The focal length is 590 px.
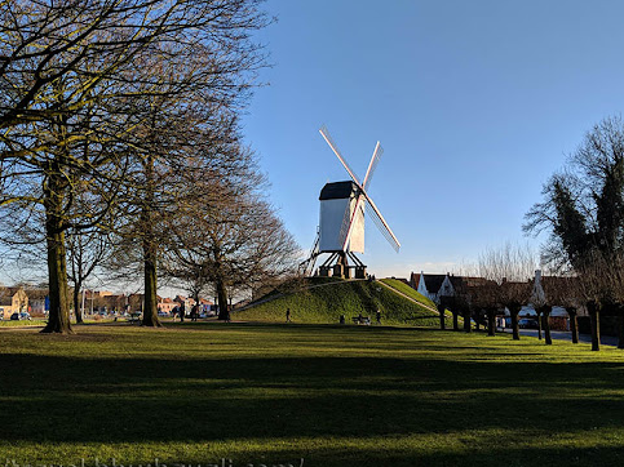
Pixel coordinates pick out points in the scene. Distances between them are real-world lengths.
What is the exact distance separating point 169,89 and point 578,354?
67.3ft

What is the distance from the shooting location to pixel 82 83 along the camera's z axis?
13.2m

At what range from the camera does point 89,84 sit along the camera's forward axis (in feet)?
40.7

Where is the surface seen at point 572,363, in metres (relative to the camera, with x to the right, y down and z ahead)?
(9.02, 4.49, 20.25)

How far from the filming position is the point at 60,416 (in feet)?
28.5

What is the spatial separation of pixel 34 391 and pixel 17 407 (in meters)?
1.34

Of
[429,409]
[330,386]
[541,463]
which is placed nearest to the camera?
[541,463]

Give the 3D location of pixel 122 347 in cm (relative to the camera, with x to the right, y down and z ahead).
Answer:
(-610, 367, 1932)

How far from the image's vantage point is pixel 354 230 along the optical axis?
79.1m

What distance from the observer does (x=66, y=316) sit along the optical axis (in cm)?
2203

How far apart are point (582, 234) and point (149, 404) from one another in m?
40.3

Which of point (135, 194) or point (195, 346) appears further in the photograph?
point (195, 346)

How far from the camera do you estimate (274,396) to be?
11.2 meters

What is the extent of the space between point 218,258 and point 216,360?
23.5m

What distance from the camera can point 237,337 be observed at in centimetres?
2878

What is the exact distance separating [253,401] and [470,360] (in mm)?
11669

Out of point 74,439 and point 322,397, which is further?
point 322,397

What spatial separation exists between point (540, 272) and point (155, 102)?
40.6 meters

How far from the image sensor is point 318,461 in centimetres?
690

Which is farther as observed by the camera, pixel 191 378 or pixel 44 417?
pixel 191 378

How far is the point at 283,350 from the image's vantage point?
21592mm

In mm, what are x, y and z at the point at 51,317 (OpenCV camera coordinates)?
(-9416, 3050, 21747)

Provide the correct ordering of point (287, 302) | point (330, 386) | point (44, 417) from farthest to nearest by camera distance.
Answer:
point (287, 302), point (330, 386), point (44, 417)
